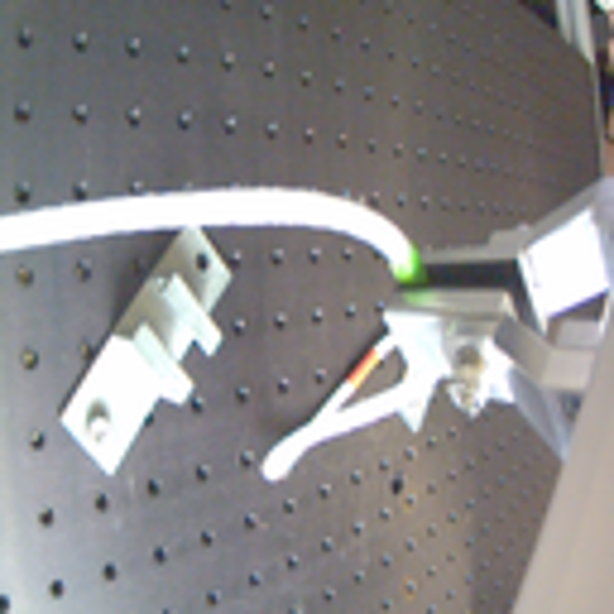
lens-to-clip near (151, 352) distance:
18.5 centimetres
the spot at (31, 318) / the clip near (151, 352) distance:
5.1 centimetres
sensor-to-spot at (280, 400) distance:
25.5 centimetres
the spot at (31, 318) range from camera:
18.0 centimetres
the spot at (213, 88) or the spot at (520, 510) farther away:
The spot at (520, 510)
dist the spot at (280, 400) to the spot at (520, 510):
28.5 centimetres
